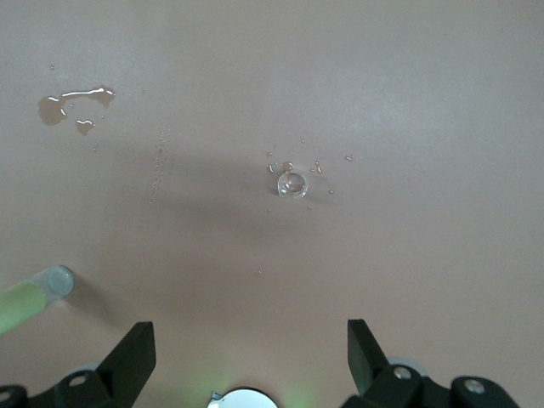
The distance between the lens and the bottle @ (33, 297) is 0.627 meters.
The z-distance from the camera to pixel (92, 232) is 0.701 meters.
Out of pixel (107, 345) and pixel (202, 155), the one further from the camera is pixel (107, 345).
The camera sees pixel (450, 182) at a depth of 0.593 meters.
